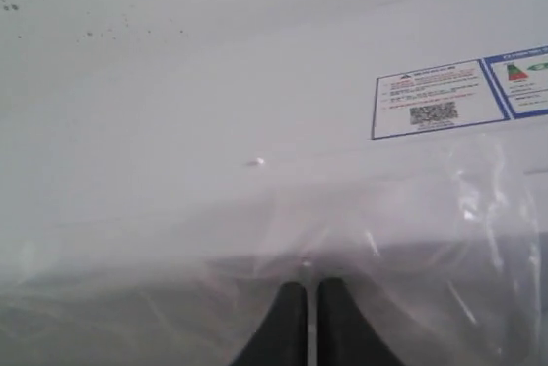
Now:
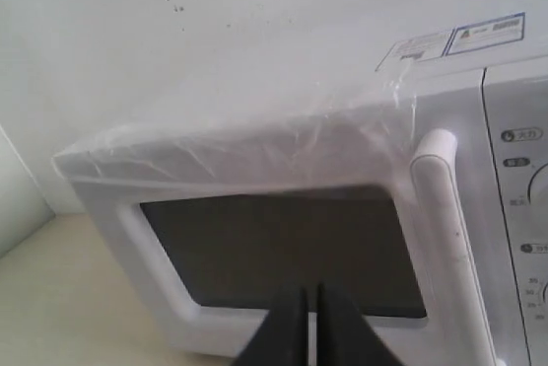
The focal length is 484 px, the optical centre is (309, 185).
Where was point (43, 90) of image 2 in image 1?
out of view
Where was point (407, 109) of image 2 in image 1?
[512, 261]
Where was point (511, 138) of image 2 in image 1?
out of view
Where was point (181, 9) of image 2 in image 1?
[15, 7]
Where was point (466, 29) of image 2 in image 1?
[506, 61]
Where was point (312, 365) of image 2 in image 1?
on the gripper
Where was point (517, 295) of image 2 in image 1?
out of view
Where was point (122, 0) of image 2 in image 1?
out of view
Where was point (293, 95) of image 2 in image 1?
[210, 182]
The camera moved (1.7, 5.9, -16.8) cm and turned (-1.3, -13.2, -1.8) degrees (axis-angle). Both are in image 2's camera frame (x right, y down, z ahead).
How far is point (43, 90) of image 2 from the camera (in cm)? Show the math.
In image 1: out of view, so can't triangulate
Estimated depth ≈ 85.0 cm
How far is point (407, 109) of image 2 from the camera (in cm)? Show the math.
In image 1: (512, 261)
Lens distortion: small
Without the rotation = (512, 261) rotated by (1.3, 13.2, 1.8) degrees = (656, 269)
Disparity in x = 656 − 407 = 249 px
Pixels from centre = 656 − 309 = 347 px
Depth = (focal length × move right − pixels from centre × move ahead) / disparity = (484 × 1.7 − 347 × (-16.8)) / 249 = (822.8 − (-5829.6)) / 249 = 6652.4 / 249 = 26.7 cm
